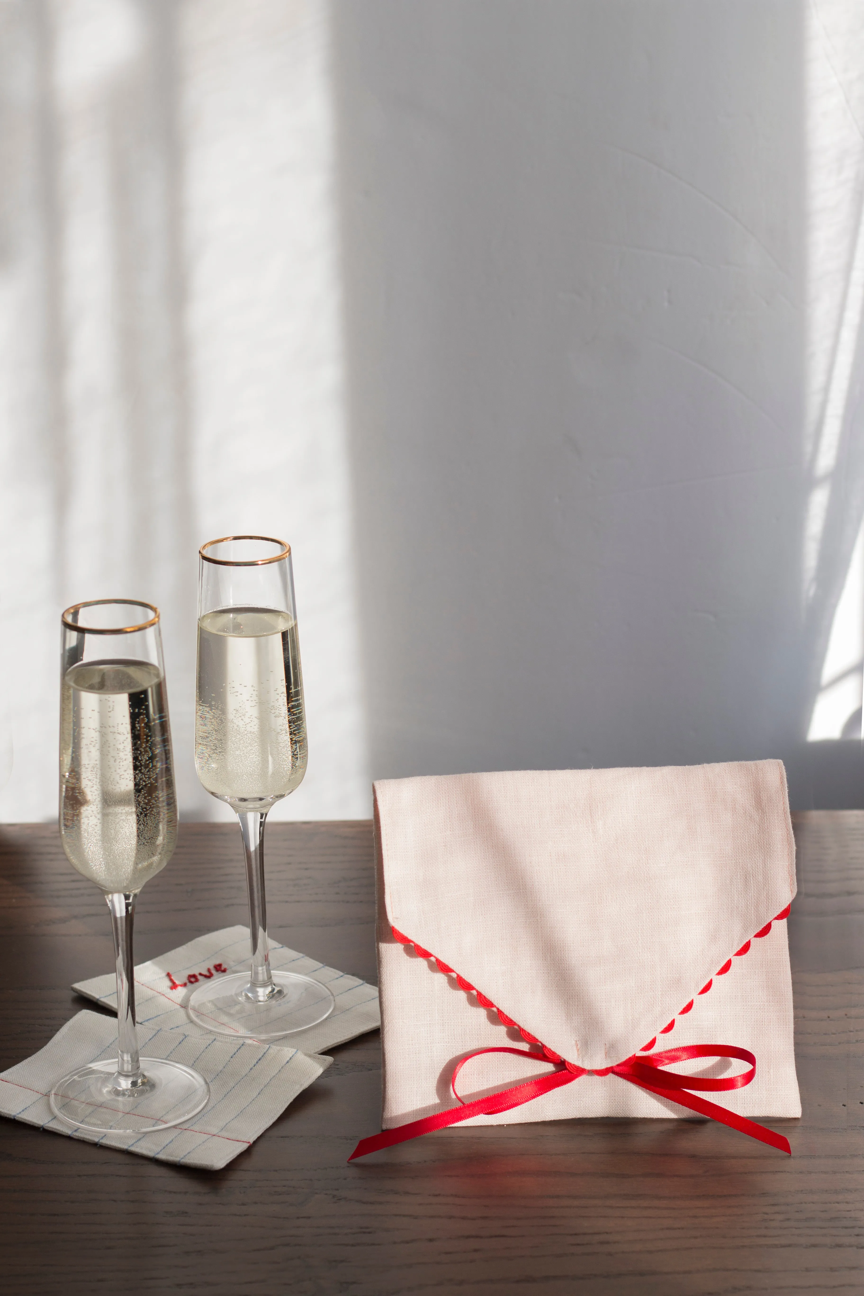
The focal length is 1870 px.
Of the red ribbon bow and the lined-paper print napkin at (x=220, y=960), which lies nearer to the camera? red ribbon bow
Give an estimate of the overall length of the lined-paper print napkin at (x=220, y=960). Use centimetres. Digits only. 15.2
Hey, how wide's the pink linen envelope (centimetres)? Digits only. 18.3
